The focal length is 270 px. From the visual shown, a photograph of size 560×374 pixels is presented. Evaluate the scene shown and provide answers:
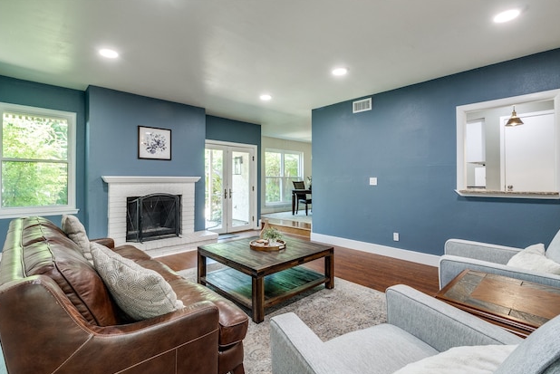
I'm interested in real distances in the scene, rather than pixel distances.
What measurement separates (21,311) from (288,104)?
179 inches

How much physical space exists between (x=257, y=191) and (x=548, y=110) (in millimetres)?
5338

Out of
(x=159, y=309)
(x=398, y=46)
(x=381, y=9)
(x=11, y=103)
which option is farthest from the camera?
(x=11, y=103)

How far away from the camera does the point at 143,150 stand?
4.32 m

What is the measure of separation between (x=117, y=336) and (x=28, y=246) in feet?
2.16

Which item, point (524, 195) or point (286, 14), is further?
point (524, 195)

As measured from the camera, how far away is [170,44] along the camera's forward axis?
8.87 feet

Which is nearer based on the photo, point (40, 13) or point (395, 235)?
point (40, 13)

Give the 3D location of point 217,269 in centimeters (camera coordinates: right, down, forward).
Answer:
(-79, 105, 340)

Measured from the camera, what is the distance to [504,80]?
10.4ft

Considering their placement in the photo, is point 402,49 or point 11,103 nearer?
point 402,49

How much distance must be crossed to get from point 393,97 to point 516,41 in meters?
1.55

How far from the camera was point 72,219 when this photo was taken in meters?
2.19

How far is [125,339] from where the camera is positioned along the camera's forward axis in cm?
103

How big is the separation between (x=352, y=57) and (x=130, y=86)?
312 cm

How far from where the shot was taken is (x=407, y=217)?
3985 mm

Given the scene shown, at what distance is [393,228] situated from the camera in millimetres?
4121

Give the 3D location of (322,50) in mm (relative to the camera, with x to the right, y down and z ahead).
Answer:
(444, -1442, 2826)

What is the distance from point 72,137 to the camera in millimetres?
3998

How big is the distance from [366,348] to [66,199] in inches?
180

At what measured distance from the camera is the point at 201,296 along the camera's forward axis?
5.49ft

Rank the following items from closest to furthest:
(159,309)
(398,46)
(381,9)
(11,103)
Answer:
(159,309)
(381,9)
(398,46)
(11,103)

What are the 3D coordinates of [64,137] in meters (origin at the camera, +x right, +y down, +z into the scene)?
(-3.23, -0.75, 3.99)
